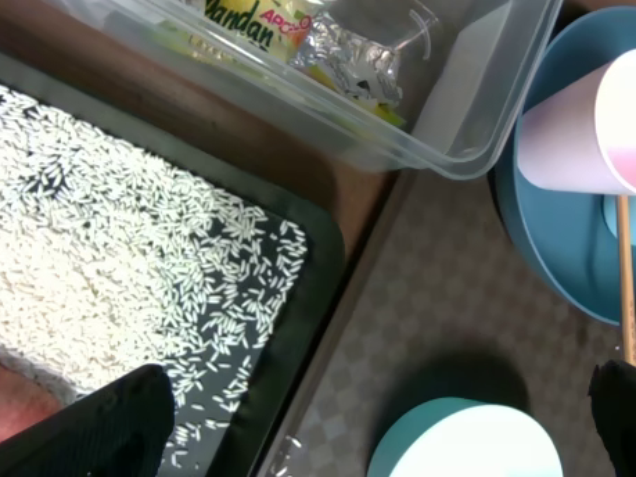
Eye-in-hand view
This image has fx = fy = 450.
Measured along the approach axis, the fingertips are short of the bowl @ (473, 443) by 9.7 centimeters.
The left/right gap between the gripper fingers and the yellow-green wrapper @ (258, 27) measures 6.3 centimeters left.
Measured sideways from the fingers, the position of the bowl @ (473, 443) is 5.2 centimeters right.
Viewed through the wrist-mounted camera, the bowl @ (473, 443) is displaced vertically from the gripper's boresight by 14.0 centimeters down.
